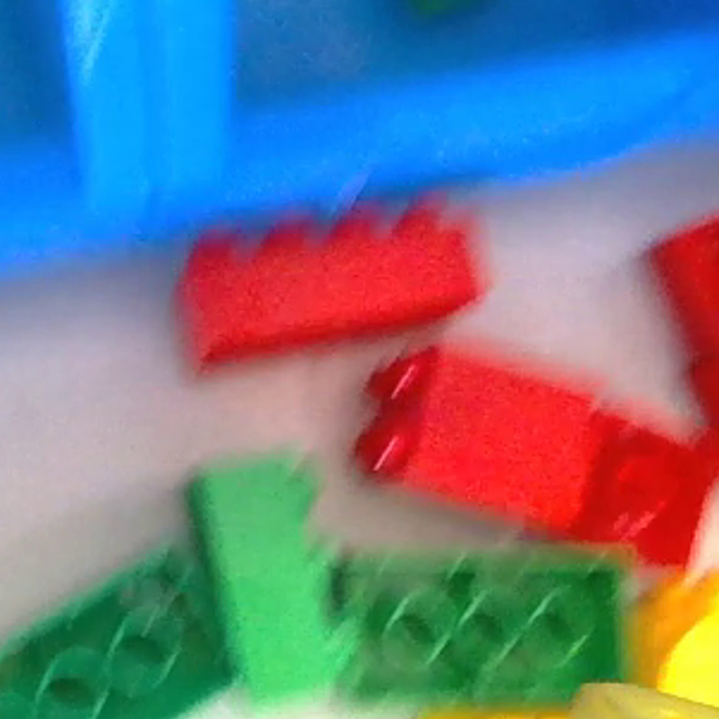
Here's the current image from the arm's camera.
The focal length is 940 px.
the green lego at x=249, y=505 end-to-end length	1.8 in
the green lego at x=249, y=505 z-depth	7.3 in
